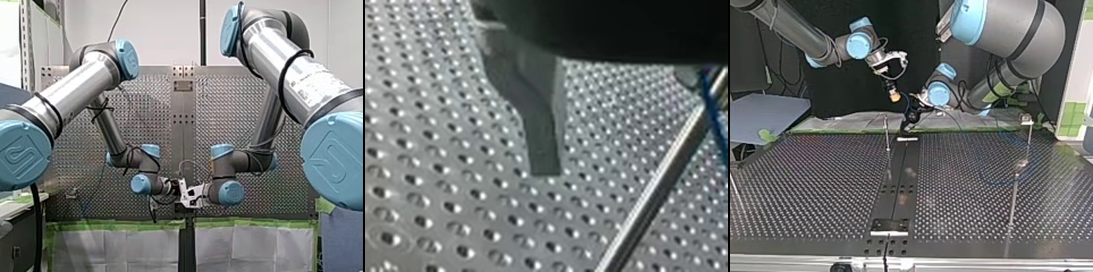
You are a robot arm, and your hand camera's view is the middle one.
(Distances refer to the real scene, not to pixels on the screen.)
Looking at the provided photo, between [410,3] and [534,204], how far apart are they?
8.58 inches

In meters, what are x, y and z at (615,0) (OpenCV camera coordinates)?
(0.008, -0.015, 0.083)

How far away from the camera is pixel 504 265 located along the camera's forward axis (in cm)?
28.9

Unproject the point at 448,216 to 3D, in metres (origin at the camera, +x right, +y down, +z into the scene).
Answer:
(-0.038, 0.031, 0.301)

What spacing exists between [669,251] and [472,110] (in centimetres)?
12.7

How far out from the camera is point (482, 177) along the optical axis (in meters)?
0.342

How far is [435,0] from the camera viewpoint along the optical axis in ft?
1.755

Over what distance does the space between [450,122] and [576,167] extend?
7.0 centimetres

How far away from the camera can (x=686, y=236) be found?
15.24 inches

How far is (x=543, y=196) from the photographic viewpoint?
351 millimetres

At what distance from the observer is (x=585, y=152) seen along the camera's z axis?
0.426m

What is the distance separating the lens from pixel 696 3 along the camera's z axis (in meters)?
0.083

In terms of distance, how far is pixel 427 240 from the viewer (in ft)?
0.924

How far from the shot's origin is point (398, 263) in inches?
10.32

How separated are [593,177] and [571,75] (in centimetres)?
14.9

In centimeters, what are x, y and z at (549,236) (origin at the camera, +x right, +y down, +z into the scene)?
(0.1, 4.3, 32.3)
